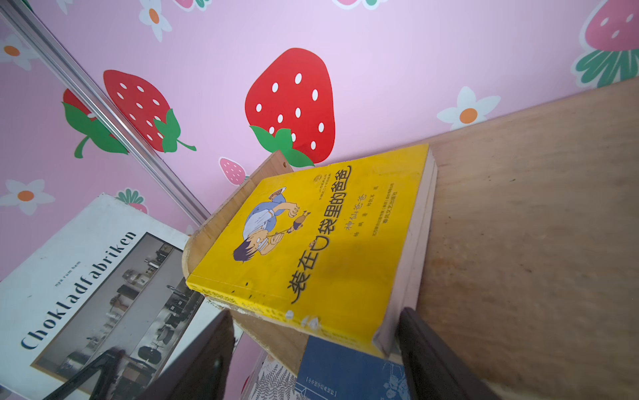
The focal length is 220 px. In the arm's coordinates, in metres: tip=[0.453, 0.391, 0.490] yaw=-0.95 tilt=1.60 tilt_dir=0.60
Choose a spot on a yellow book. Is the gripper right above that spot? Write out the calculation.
Yellow book: at (314, 259)
Spot straight below the gripper: (330, 345)
Offset right in the image ≈ -0.005 m
Offset up in the image ≈ 0.050 m
Image right, in the arm's axes = (cos(yaw), sin(yaw)) = (cos(-0.95), sin(-0.95)) = (0.582, -0.813)
Image up, in the arm's axes = (-sin(yaw), cos(yaw)) = (0.813, 0.582)
Move = offset right × image right + offset up × image up = -0.005 × (0.582, -0.813) + 0.050 × (0.813, 0.582) = (0.038, 0.033) m
Target = tip + move = (0.453, 0.391) + (0.038, 0.033) = (0.491, 0.424) m
Distance to move = √(0.038² + 0.033²) = 0.050 m
Lined up (within 0.02 m)? 0.050 ≥ 0.02, so no
